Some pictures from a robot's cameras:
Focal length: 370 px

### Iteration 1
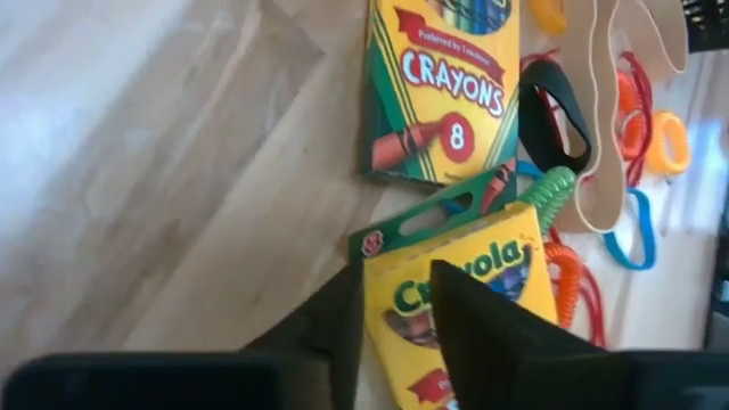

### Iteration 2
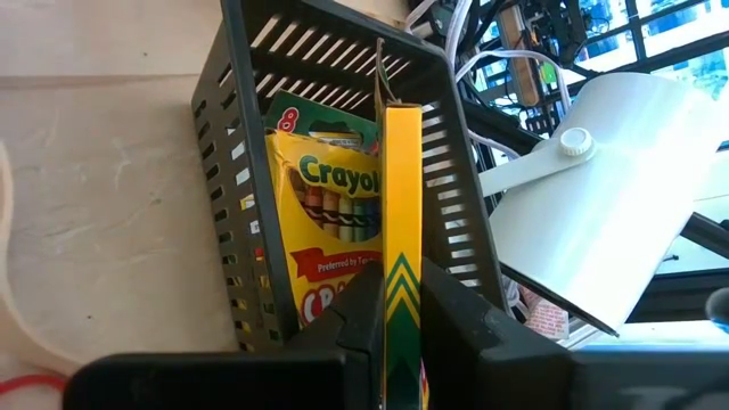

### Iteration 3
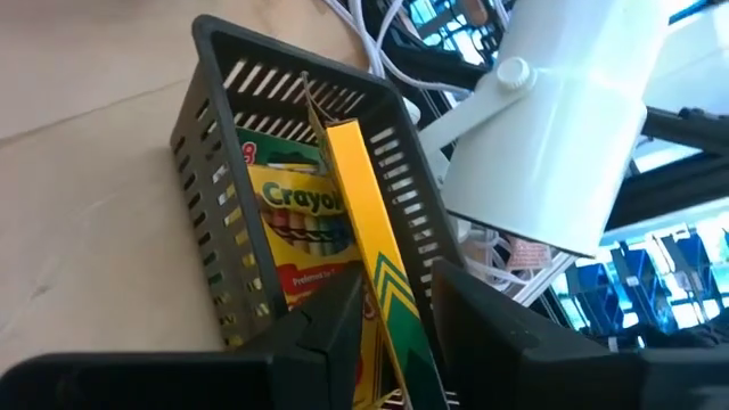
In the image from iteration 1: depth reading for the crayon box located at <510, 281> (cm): 13.1
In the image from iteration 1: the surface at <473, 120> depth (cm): 13.8
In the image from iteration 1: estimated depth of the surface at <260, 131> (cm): 11.0
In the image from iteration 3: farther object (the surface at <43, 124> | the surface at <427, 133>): surface at <427, 133>
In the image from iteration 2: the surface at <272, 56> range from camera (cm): 12.2
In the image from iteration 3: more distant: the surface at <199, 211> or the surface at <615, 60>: surface at <615, 60>
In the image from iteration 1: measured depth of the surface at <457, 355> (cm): 8.7
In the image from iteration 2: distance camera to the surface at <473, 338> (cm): 6.3
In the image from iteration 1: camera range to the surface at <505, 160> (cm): 14.6
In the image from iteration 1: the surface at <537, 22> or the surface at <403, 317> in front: surface at <403, 317>
